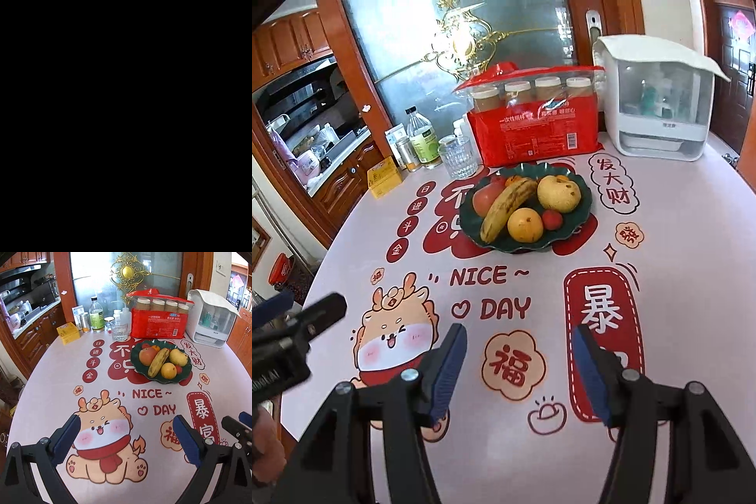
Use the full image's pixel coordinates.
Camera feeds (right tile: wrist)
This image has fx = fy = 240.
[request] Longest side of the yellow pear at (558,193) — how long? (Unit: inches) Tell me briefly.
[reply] It's 2.8 inches long.
